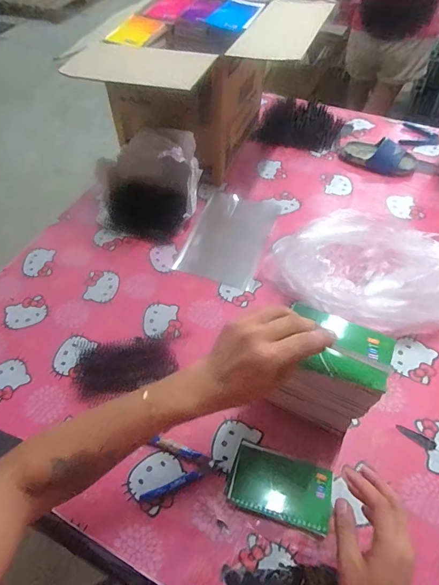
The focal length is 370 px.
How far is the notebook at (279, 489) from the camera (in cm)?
52.2
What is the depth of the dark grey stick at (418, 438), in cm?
54.6
